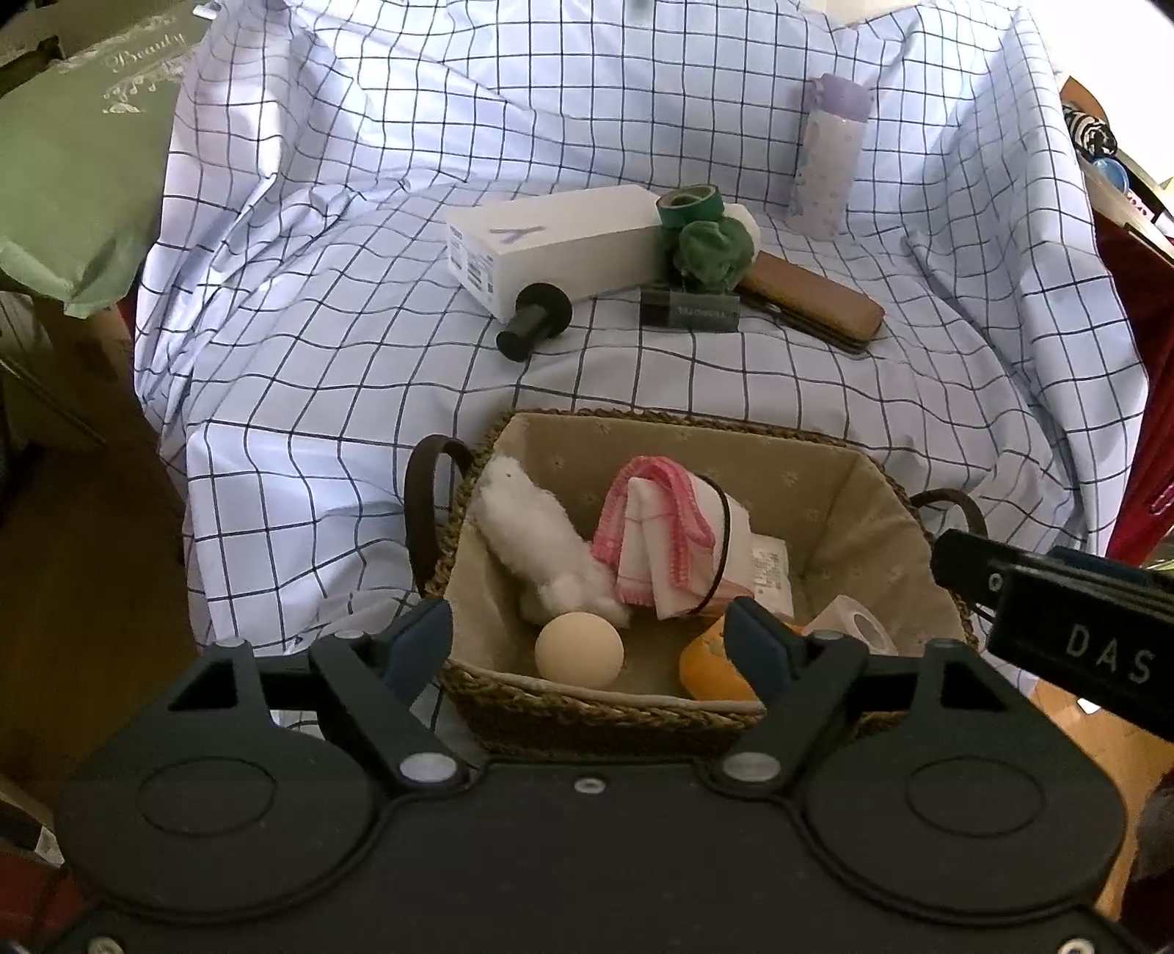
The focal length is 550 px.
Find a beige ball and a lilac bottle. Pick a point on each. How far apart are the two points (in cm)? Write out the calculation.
Beige ball: at (578, 650), depth ~ 22.4 cm
Lilac bottle: at (826, 158), depth ~ 44.8 cm
Difference in the image plane ~ 46.3 cm
Depth difference = 44.8 - 22.4 = 22.4 cm
Total distance = sqrt(difference in the image plane**2 + depth difference**2) = sqrt(46.3**2 + 22.4**2) = 51.4 cm
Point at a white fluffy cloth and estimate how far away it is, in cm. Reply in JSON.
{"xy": [536, 529], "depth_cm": 24.5}
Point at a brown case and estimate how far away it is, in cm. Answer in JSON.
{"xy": [815, 305], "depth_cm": 36.9}
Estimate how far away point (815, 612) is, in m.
0.307
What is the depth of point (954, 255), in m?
0.441
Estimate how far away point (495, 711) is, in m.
0.169
